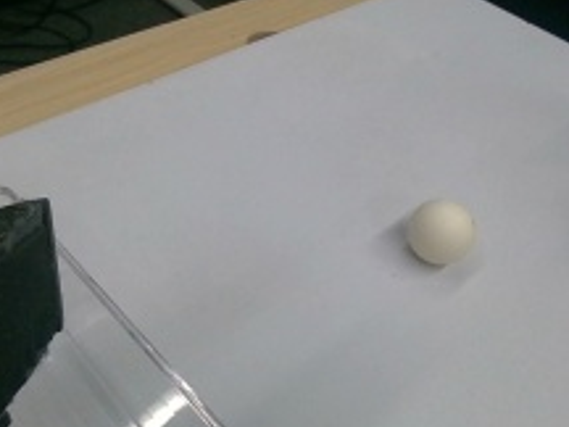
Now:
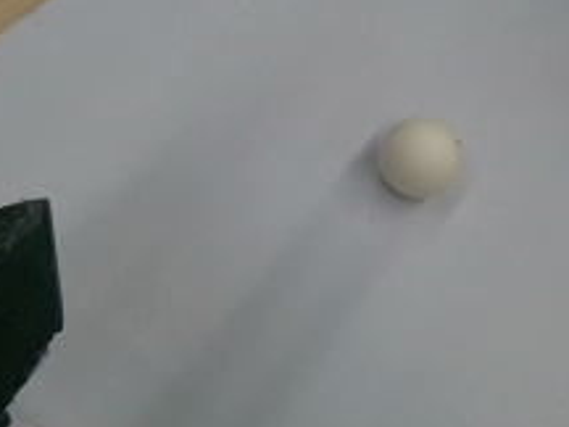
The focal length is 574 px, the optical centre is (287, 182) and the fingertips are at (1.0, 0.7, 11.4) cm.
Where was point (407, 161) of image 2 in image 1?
[431, 230]
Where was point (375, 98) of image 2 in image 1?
[408, 191]
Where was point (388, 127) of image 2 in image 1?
[416, 206]
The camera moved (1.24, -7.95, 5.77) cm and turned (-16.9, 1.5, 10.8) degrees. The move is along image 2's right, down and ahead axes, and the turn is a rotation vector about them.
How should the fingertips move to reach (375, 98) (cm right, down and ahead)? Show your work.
Match in image 1: (408, 191)
Lens distortion: small
With the camera's turn undone = (408, 191) rotated by (16.9, -1.5, -10.8) degrees = (381, -4)
Parallax in y = -4 - 98 = -102 px
Pixels from centre = -4 - 182 = -186 px
Depth = (focal length · move down - pixels from centre · move ahead) / parallax = (574 · (-7.95) - (-186) · 5.77) / (-102) = (-4563.3 - (-1073.22)) / (-102) = -3490.08 / (-102) = 34.2 cm
Right of the camera = (x - centre x) · depth / focal length = (375 - 287) · 34.2 / 574 = 5.2 cm
Down from the camera = (y - centre y) · depth / focal length = (98 - 182) · 34.2 / 574 = -5.0 cm
Offset = (right, down, depth) - fingertips = (5.2, -5.0, 34.2) - (1.0, 0.7, 11.4) = (4.2, -5.7, 22.8) cm
Would the fingertips close on that exact spot? no
